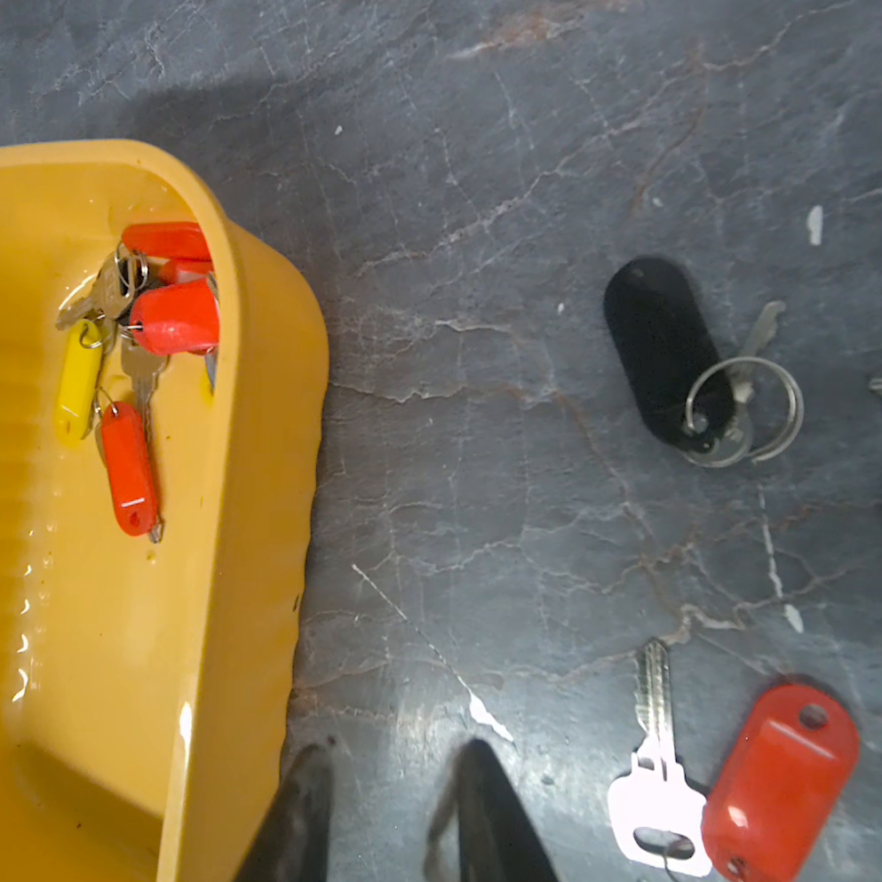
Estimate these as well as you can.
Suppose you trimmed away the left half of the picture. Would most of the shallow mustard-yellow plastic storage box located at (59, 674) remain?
no
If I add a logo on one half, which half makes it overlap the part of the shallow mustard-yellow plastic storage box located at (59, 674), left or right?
left
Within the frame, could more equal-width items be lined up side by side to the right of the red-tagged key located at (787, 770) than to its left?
no
